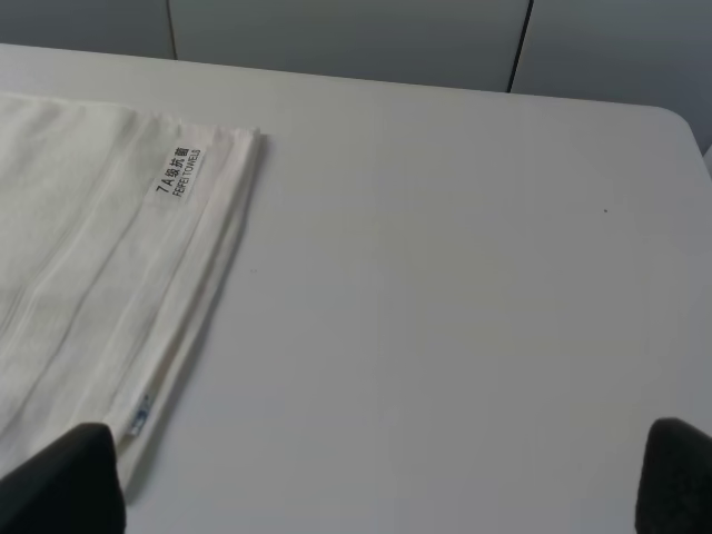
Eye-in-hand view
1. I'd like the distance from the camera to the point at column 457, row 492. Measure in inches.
Roughly 15.3 in from the viewpoint.
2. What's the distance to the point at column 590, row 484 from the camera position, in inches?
The point at column 590, row 484 sits about 15.6 in away.
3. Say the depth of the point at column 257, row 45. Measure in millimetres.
Depth: 758 mm.
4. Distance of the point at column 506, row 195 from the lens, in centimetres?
It's 55.9 cm away.
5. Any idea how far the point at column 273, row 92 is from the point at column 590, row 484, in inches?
roughly 16.8 in
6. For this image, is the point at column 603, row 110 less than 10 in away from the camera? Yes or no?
no
